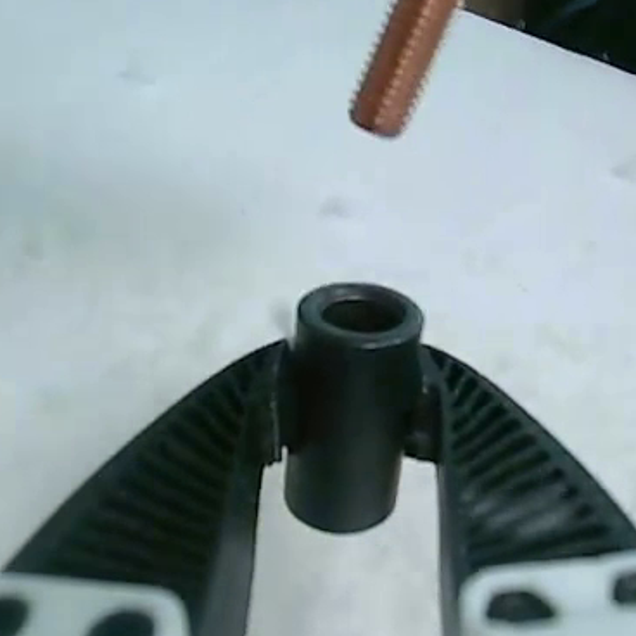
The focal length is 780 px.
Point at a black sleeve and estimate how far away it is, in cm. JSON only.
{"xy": [349, 403], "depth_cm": 11.9}
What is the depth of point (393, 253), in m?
0.312
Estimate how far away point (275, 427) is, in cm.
11.8
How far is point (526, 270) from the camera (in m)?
0.311
